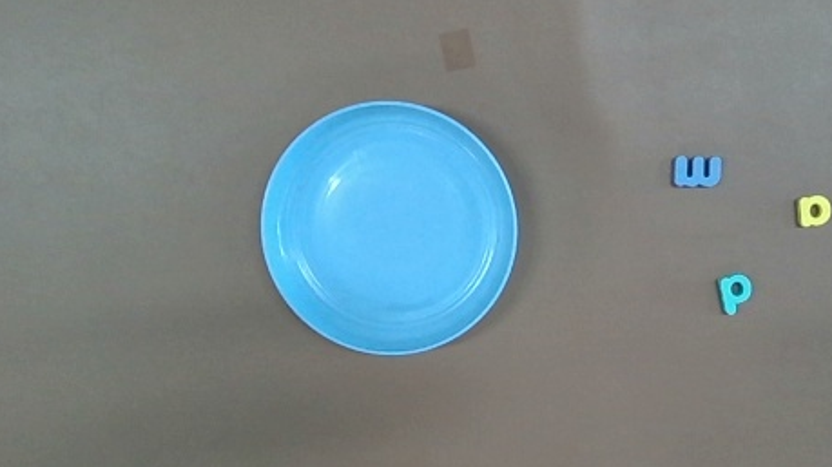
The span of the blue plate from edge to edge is 7.8 in.
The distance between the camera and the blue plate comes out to 22.0 in.
